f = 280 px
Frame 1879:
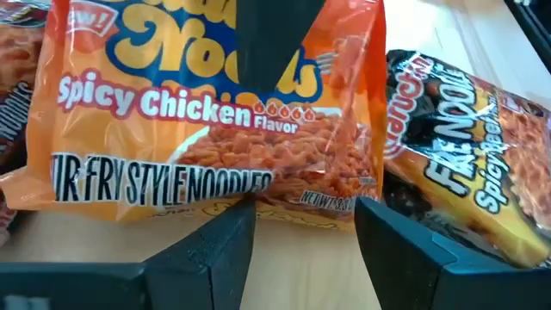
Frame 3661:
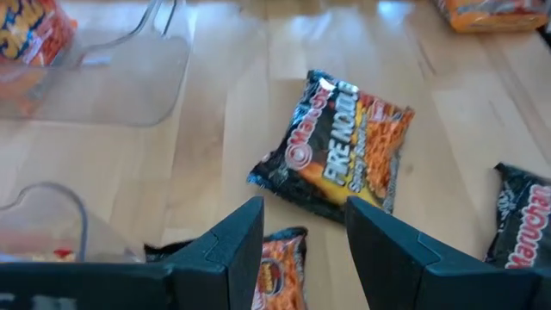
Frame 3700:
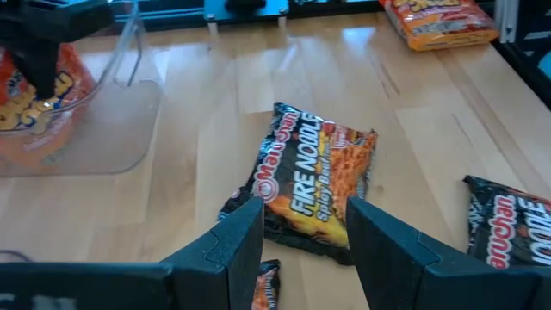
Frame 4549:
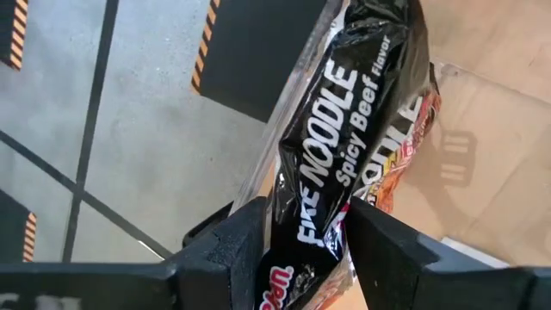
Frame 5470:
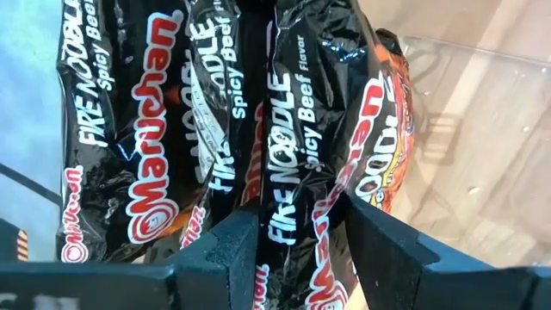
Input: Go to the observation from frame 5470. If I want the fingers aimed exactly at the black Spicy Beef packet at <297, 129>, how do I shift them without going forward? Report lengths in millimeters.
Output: 4 millimetres left, 36 millimetres up.
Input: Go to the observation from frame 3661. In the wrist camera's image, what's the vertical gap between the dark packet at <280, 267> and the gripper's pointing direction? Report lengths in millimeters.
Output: 84 millimetres down.
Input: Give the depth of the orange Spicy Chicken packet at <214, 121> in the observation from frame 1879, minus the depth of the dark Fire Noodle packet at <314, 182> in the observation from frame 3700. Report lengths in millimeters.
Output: -151 millimetres.
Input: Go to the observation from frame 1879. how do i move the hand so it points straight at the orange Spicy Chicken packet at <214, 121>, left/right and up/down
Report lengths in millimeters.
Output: 30 millimetres left, 36 millimetres up.
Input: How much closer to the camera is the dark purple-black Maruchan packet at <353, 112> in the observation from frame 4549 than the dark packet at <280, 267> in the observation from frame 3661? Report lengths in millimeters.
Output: 118 millimetres.
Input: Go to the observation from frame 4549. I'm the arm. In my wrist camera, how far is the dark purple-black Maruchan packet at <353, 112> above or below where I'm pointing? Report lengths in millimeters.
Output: 41 millimetres up.
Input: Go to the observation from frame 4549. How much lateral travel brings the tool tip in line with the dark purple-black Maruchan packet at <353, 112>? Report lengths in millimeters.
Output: 11 millimetres right.
